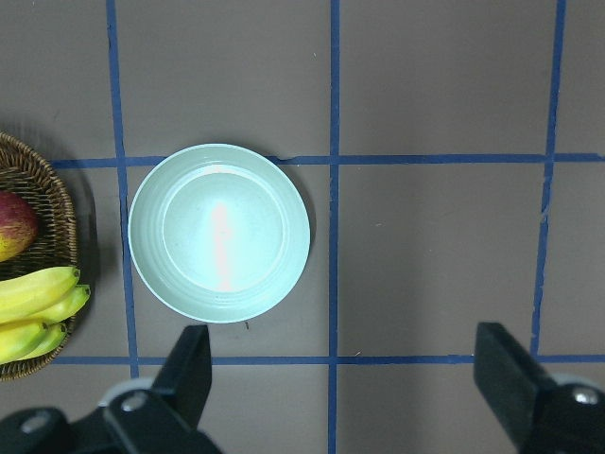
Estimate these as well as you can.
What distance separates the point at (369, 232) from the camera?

50.3 centimetres

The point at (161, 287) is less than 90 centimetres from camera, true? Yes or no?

yes

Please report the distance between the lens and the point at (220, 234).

49.7 centimetres

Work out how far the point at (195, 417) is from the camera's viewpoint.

12.5 centimetres

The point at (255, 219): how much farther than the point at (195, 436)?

41.4 centimetres

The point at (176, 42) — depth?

47.2 centimetres

